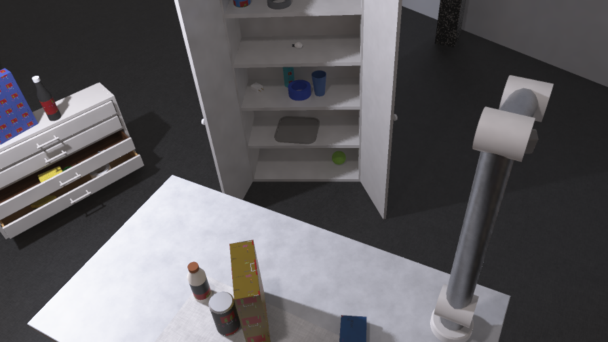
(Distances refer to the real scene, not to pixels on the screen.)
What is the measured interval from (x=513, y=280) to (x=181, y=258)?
148.1 cm

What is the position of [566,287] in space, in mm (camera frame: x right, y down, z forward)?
(1137, 505, 2222)

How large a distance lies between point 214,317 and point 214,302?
42mm

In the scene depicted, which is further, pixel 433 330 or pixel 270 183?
pixel 270 183

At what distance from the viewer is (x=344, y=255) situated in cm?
156.6

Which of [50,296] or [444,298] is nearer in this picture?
[444,298]

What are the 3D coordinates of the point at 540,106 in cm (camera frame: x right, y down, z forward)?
(49.1, -13.3, 106.5)

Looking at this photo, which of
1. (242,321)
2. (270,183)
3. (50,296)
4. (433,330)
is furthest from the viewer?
(270,183)

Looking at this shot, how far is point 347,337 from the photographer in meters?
1.338

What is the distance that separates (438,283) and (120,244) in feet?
3.270

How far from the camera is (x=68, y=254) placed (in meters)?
2.522

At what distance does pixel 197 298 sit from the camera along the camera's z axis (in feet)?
4.796

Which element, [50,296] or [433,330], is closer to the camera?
[433,330]

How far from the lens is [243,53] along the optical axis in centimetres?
236.6

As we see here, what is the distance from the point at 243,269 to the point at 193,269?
0.652 feet

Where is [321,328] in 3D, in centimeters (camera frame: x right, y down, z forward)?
(4.7, 42.7, 139.4)

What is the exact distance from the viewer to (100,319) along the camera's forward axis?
4.779ft

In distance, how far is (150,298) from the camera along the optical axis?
1.496 m

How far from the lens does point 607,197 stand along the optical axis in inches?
101.51

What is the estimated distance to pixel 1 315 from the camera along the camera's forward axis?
2.293m

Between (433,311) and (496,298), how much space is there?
0.198 meters

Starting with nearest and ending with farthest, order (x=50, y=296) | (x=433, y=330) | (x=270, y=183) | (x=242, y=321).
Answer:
(x=242, y=321) < (x=433, y=330) < (x=50, y=296) < (x=270, y=183)

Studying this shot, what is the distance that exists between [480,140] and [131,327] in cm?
106.4
